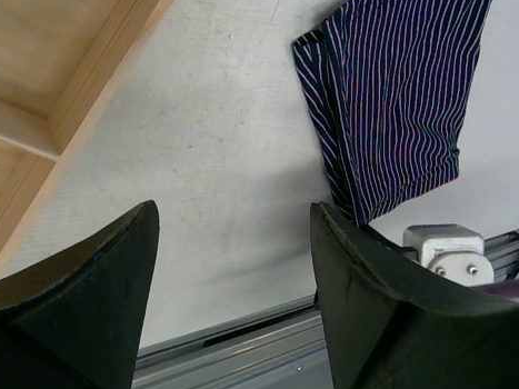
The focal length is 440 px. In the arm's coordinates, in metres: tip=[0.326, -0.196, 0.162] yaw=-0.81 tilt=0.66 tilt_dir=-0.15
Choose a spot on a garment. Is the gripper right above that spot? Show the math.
Garment: pixel (387, 67)
Where the gripper would land: (115, 84)
Error right in the image ≈ 0.219 m
Error up in the image ≈ -0.019 m, after correcting for the viewing angle (in raw pixels, the point is above the landing spot)
Image right, in the arm's axes = (cos(yaw), sin(yaw)) = (cos(-0.81), sin(-0.81)) = (0.689, -0.724)
Image up, in the arm's axes = (-sin(yaw), cos(yaw)) = (0.724, 0.689)
Move = error right × image right + error up × image up = 0.219 × (0.689, -0.724) + (-0.019) × (0.724, 0.689) = (0.137, -0.172) m
Goal = tip + move = (0.326, -0.196) + (0.137, -0.172) = (0.463, -0.368) m
Length of the move = √(0.137² + (-0.172)²) = 0.220 m
Lined up (within 0.02 m)? 0.220 ≥ 0.02, so no
